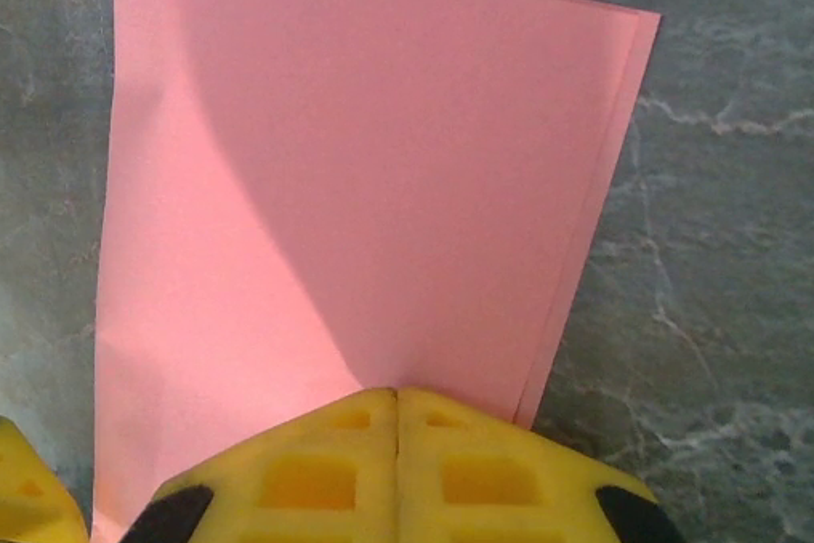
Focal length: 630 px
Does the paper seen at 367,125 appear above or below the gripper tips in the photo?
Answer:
above
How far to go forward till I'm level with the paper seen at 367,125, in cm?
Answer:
1.7 centimeters
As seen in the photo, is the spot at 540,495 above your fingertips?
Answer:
no
